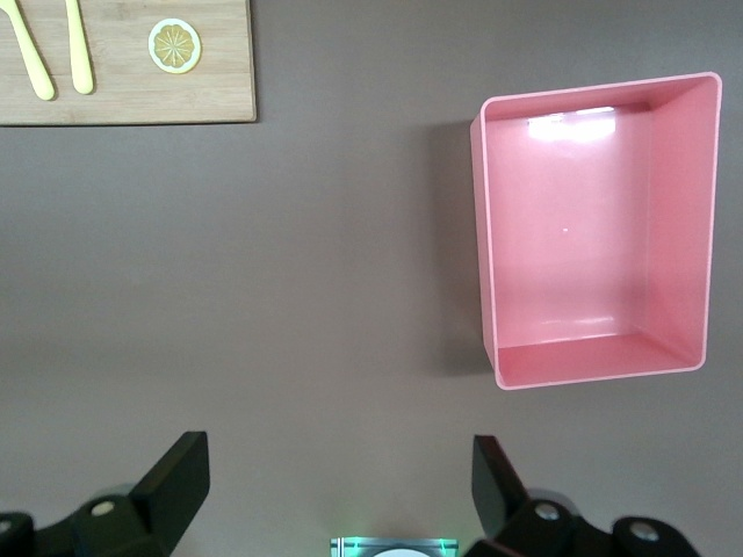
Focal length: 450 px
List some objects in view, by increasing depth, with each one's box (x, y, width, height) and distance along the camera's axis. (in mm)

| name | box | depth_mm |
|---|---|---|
| lemon slice | [149, 19, 53, 55] | 519 |
| yellow knife | [65, 0, 29, 94] | 521 |
| wooden cutting board | [0, 0, 255, 125] | 530 |
| pink plastic bin | [471, 73, 251, 316] | 567 |

